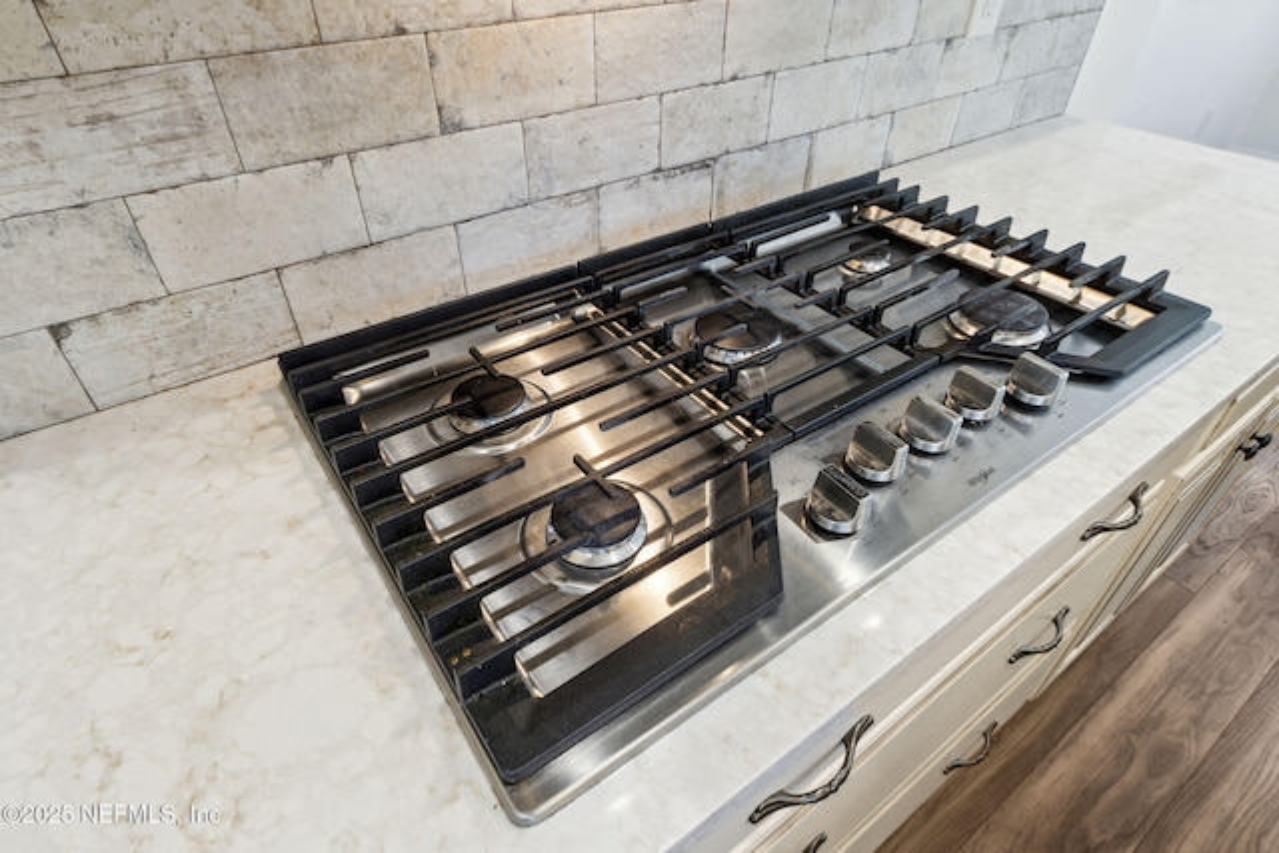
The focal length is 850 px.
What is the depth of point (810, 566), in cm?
63.1
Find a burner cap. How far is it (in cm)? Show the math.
Position in the image: (1004, 318)
Endpoints: (950, 314), (1046, 320)
Span in the image = √((1046 − 950)² + (320 − 314)²) = 96 px
True span ≈ 9.9 cm
Depth = focal length × true span / span in the image = 850 × 9.9 / 96 = 87.7 cm
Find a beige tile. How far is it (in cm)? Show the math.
Position in the image: (178, 338)
Endpoints: (72, 364), (288, 312)
Span in the image = √((288 − 72)² + (364 − 312)²) = 222 px
True span ≈ 20.4 cm
Depth = focal length × true span / span in the image = 850 × 20.4 / 222 = 78.1 cm
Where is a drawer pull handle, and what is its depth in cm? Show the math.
Position in the image: (824, 790)
Endpoints: (752, 822), (874, 724)
Span in the image = √((874 − 752)² + (822 − 724)²) = 156 px
True span ≈ 11.0 cm
Depth = focal length × true span / span in the image = 850 × 11.0 / 156 = 59.9 cm
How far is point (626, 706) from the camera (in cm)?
54.5
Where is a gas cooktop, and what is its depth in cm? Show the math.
Position in the image: (704, 446)
Endpoints: (392, 574), (1160, 278)
Span in the image = √((1160 − 392)² + (574 − 278)²) = 823 px
True span ≈ 71.3 cm
Depth = focal length × true span / span in the image = 850 × 71.3 / 823 = 73.6 cm
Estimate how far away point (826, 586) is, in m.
0.619
